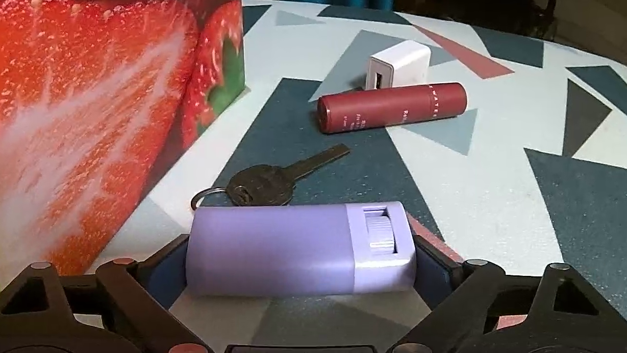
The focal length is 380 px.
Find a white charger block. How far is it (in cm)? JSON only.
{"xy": [402, 65], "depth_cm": 24.6}
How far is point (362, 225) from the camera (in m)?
0.123
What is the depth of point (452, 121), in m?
0.252
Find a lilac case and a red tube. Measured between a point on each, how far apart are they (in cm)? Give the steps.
Lilac case: pixel (354, 247), depth ≈ 11.7 cm
Red tube: pixel (362, 109), depth ≈ 22.9 cm
Gap in the image plane ≈ 5.9 cm
Depth gap = 22.9 − 11.7 = 11.2 cm
Straight-line distance = √(gap in the image plane² + depth gap²) = √(5.9² + 11.2²) = 12.7 cm
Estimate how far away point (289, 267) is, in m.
0.114
